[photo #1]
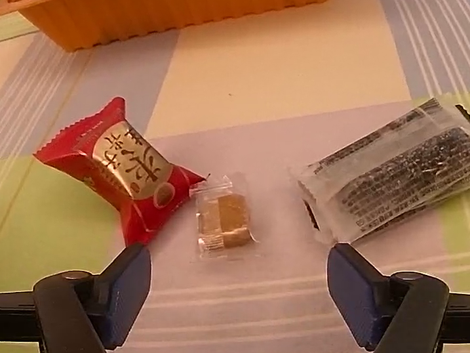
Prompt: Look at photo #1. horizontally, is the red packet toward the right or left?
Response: left

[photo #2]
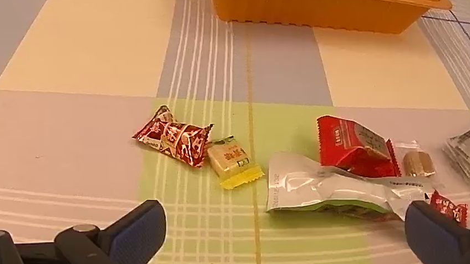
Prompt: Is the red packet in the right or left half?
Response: right

